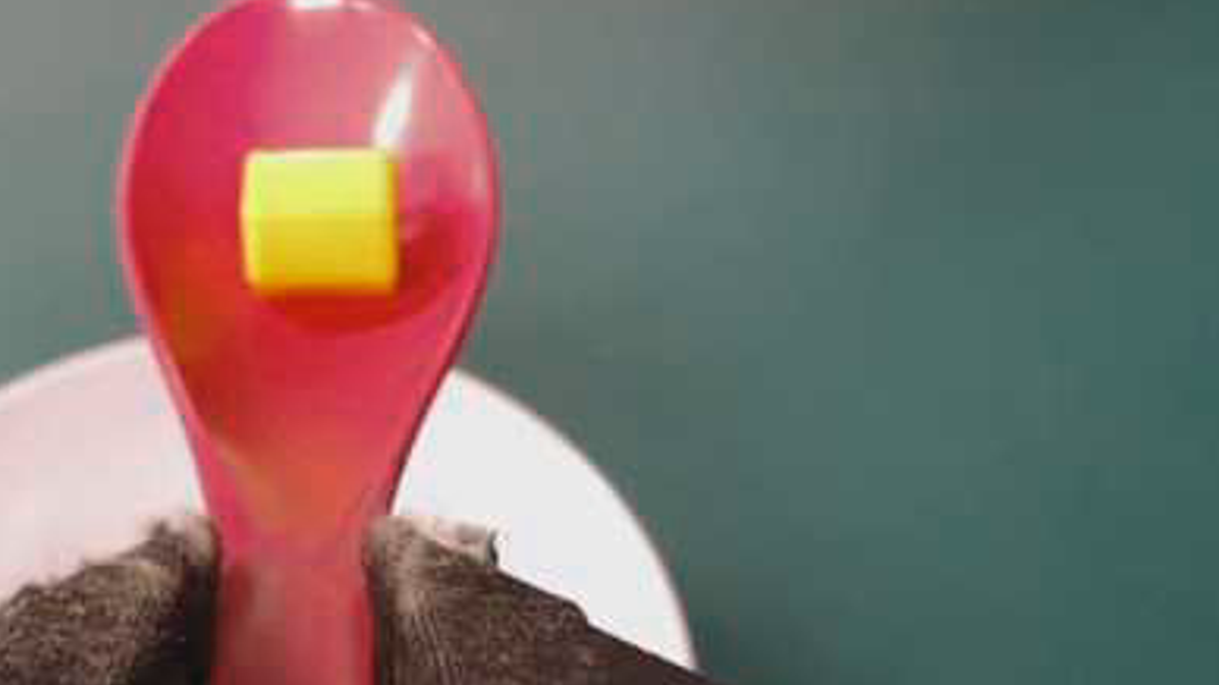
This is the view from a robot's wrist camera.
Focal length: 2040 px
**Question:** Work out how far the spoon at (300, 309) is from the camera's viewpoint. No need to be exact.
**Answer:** Its depth is about 18cm.

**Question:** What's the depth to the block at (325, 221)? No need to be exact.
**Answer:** Looks like 18cm.

